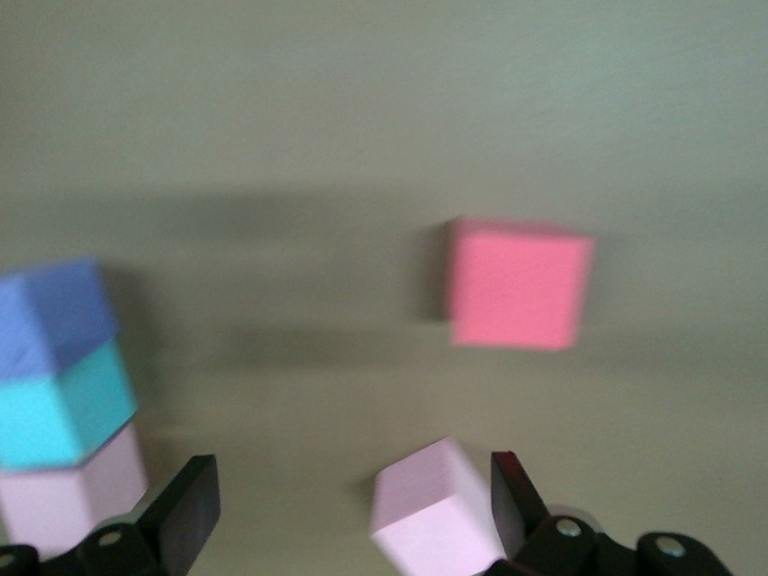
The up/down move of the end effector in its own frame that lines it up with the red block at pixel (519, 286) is 5.3 cm up.
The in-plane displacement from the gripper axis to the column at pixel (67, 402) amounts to 18.6 cm left and 2.4 cm down.
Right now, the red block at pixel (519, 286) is 12.2 cm from the gripper tips.
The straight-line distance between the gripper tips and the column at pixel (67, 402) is 22.3 cm.
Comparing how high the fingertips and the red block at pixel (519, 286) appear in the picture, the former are lower.
